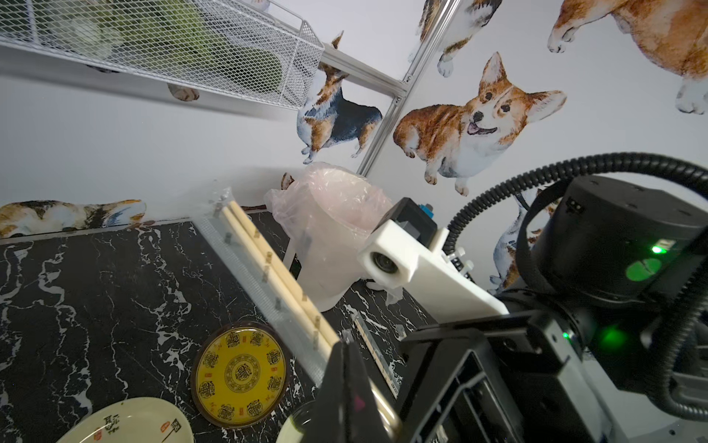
Is the cream plate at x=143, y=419 positioned to the left or right of the gripper in this frame? Tell me briefly. Answer: Left!
What up/down adjustment of the end effector, in its own frame, centers it on the cream plate? Tell me briefly. Answer: Approximately 266mm down.
Approach-axis distance from fingertips to the cream plate, please. Tell me briefly. Answer: Approximately 108mm.
